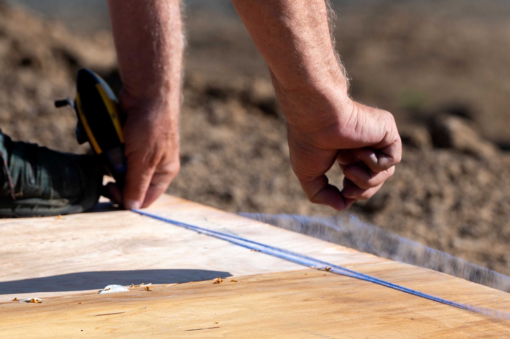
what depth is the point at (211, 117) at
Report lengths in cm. It's 161.5 cm away.
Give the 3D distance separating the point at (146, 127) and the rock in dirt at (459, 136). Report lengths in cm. My estimate is 80.8 cm.
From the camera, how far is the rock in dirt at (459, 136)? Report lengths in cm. The depth is 149.3 cm.
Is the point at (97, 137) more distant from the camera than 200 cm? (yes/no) No
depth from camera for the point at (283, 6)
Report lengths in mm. The point at (283, 6) sits about 634 mm away.
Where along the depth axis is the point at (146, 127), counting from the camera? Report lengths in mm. The camera is 843 mm from the point at (146, 127).
